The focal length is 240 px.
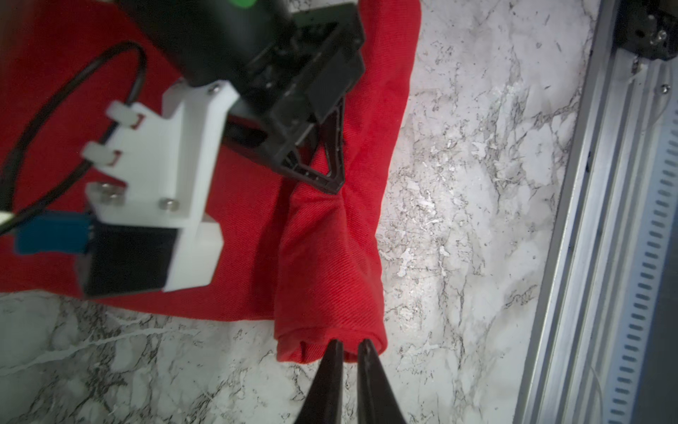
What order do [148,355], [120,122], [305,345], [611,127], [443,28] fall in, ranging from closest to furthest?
[120,122] → [305,345] → [148,355] → [443,28] → [611,127]

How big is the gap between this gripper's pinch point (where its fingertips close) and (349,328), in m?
0.04

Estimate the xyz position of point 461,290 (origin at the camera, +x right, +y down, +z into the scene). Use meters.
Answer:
(0.112, 0.069, 0.233)

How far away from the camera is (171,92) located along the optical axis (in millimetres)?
106

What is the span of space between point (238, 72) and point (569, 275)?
333mm

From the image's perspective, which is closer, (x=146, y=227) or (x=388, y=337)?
(x=146, y=227)

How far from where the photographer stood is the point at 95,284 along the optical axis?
89mm

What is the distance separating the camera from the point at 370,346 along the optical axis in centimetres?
8.6

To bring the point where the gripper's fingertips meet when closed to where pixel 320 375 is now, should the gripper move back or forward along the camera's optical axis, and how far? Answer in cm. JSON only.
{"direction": "back", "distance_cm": 1.9}

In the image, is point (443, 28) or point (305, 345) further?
point (443, 28)

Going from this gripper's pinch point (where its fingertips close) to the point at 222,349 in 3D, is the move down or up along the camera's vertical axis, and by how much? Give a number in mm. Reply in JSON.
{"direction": "down", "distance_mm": 60}

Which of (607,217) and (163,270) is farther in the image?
(607,217)

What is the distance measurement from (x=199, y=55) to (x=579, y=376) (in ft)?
1.32

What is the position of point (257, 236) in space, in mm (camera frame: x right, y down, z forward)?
(-73, 16, 194)

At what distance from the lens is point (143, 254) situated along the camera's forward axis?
0.10 meters

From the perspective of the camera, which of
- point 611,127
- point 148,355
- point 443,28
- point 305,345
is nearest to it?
point 305,345

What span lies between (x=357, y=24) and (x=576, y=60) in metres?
0.29

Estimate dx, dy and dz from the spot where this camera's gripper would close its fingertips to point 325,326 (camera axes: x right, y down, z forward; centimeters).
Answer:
(-1.1, 0.6, 3.3)

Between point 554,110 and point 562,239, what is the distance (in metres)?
0.12

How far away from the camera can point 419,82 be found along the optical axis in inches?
8.90

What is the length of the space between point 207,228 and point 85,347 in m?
0.20

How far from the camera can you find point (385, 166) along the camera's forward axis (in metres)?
0.20

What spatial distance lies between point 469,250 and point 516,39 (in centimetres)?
20.5

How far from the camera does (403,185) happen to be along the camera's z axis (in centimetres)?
22.5

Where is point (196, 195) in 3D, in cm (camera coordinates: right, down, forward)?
(-6.3, -0.8, 9.9)

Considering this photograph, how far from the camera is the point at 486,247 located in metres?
0.24

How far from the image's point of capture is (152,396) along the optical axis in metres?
0.20
